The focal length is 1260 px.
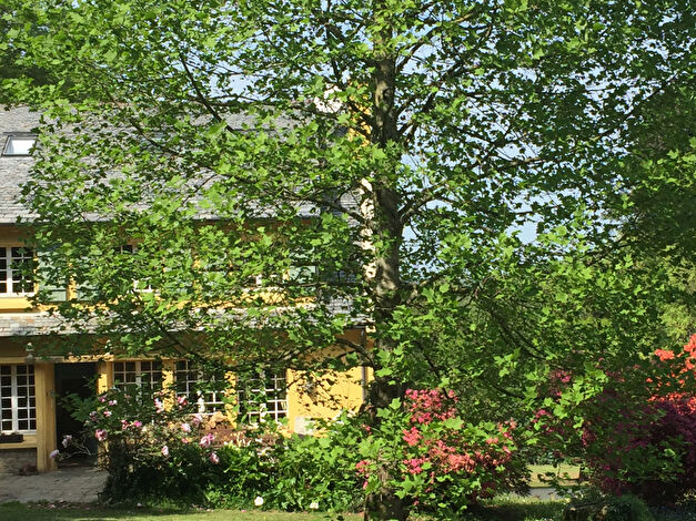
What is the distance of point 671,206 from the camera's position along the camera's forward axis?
1350 cm

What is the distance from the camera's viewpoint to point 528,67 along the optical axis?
44.1 feet

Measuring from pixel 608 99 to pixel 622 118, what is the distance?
0.87ft

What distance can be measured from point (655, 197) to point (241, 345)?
16.0 feet

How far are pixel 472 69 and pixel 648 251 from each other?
2.84 meters

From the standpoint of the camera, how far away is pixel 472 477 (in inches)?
506

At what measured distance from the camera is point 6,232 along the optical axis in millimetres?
28636

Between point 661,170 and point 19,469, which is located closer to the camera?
point 661,170

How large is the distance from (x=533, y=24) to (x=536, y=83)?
0.69m

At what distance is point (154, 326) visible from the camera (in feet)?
46.6

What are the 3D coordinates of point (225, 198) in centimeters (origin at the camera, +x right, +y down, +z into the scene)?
(-125, -63, 1320)

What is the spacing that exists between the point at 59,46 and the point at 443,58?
4.16 meters

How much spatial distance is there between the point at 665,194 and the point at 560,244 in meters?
1.72

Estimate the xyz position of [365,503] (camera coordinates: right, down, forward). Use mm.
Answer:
(204, 2734, 14107)

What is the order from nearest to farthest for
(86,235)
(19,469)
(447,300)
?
(447,300), (86,235), (19,469)

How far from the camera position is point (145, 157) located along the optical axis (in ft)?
48.1

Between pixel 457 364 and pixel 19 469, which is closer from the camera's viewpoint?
pixel 457 364

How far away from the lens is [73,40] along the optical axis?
13.8 meters

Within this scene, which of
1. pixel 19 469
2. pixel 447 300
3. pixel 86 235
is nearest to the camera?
pixel 447 300

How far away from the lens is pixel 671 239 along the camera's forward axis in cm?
1394

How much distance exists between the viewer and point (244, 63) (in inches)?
553

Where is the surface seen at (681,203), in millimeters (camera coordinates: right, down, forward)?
(3613, -621, 13499)

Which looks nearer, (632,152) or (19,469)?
(632,152)
